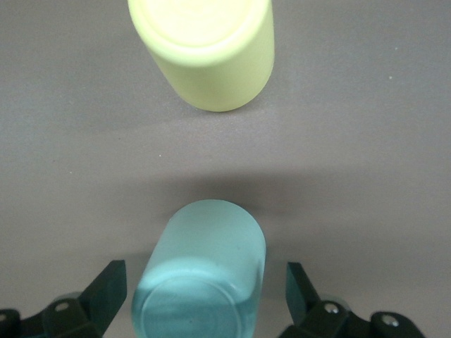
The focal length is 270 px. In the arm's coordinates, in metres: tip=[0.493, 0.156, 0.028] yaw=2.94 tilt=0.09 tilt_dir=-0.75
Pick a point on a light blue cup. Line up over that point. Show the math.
Light blue cup: pixel (198, 291)
Going straight down, the gripper lands at: (209, 269)
Gap right in the picture ≈ 0.003 m
Gap up in the picture ≈ 0.012 m (as if seen from straight overhead; perspective puts the point's pixel below the landing spot)
Picture right, in the arm's axes = (cos(yaw), sin(yaw)) = (cos(2.94), sin(2.94)) = (-0.980, 0.200)
Picture up, in the arm's axes = (-sin(yaw), cos(yaw)) = (-0.200, -0.980)
Move = gap right × picture right + gap up × picture up = 0.003 × (-0.980, 0.200) + 0.012 × (-0.200, -0.980) = (-0.005, -0.011) m
Target = tip + move = (0.493, 0.156) + (-0.005, -0.011) = (0.488, 0.145) m
Length of the move = √((-0.005)² + (-0.011)²) = 0.012 m
Lined up already (within 0.02 m)? 0.012 < 0.02, so yes
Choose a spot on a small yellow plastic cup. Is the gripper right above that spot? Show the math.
Small yellow plastic cup: pixel (210, 46)
Going straight down, the gripper lands at: (209, 269)
Gap right in the picture ≈ 0.009 m
Gap up in the picture ≈ 0.112 m
Picture right, in the arm's axes = (cos(yaw), sin(yaw)) = (cos(2.94), sin(2.94)) = (-0.980, 0.200)
Picture up, in the arm's axes = (-sin(yaw), cos(yaw)) = (-0.200, -0.980)
Move = gap right × picture right + gap up × picture up = 0.009 × (-0.980, 0.200) + 0.112 × (-0.200, -0.980) = (-0.031, -0.108) m
Target = tip + move = (0.493, 0.156) + (-0.031, -0.108) = (0.462, 0.048) m
Length of the move = √((-0.031)² + (-0.108)²) = 0.112 m
Lined up (within 0.02 m)? 0.112 ≥ 0.02, so no
